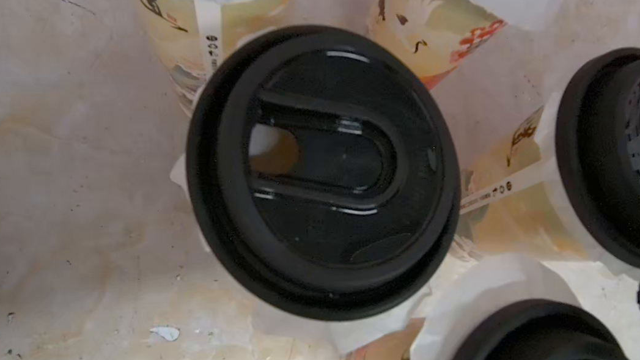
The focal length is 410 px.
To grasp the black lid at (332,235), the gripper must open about 80 millimeters.
